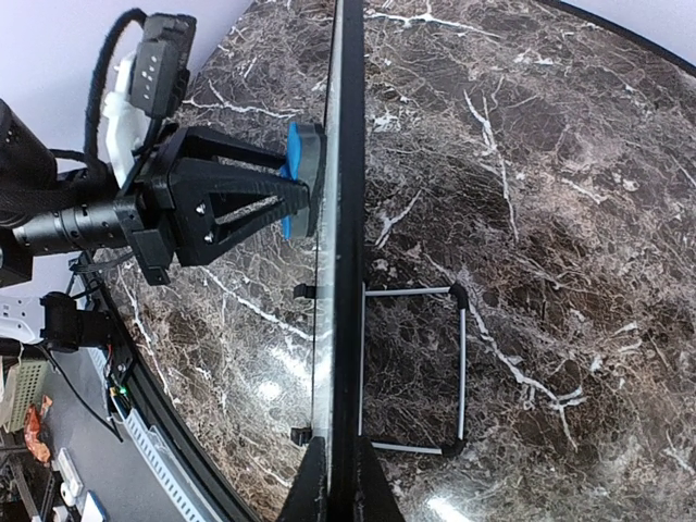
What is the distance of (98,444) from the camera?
53.6 cm

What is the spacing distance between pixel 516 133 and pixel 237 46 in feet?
1.55

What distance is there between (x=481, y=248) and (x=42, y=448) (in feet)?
3.25

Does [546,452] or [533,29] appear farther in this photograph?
[533,29]

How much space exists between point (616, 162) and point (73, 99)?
748 millimetres

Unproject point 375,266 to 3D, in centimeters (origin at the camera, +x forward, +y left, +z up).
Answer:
(36.6, -3.7, -0.5)

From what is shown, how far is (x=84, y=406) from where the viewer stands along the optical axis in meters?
0.57

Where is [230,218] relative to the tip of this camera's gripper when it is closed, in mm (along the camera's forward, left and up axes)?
(133, 68, 79)

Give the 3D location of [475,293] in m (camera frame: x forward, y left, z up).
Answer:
(0.318, -0.123, -0.028)

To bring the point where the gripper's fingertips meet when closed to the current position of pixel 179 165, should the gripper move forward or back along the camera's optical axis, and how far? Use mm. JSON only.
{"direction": "forward", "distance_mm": 91}

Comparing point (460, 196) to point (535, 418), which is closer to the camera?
point (535, 418)

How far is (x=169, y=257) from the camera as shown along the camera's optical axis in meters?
0.19

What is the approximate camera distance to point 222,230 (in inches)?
8.56

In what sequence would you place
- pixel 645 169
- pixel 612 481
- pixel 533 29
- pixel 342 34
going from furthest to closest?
1. pixel 533 29
2. pixel 645 169
3. pixel 612 481
4. pixel 342 34

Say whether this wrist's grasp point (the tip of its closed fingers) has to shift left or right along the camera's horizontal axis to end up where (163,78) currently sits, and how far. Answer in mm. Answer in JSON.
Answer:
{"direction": "left", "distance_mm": 86}

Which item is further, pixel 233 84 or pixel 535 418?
pixel 233 84

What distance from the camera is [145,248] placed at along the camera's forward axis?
18.6cm

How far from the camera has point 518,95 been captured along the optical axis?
1.068ft

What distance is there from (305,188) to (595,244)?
0.836ft

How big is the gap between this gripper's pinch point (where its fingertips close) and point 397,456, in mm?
268

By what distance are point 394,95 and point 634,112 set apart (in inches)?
10.38

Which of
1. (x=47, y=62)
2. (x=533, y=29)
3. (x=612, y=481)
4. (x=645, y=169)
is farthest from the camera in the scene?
(x=47, y=62)

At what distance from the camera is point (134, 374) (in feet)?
1.67

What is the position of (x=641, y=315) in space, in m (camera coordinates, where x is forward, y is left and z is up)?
(0.245, -0.261, -0.047)

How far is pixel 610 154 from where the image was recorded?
10.86 inches

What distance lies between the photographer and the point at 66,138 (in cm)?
49.7

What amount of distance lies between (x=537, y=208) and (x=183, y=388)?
1.553ft
